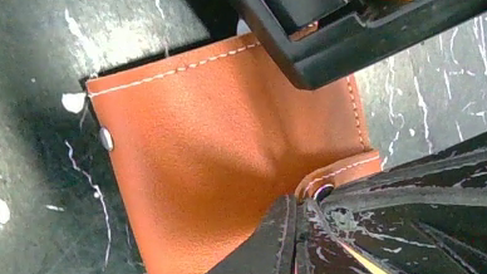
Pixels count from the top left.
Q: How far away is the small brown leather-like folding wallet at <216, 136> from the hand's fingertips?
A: 3 cm
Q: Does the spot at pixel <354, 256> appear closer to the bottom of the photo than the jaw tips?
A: yes
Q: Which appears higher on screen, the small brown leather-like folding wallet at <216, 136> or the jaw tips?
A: the small brown leather-like folding wallet at <216, 136>
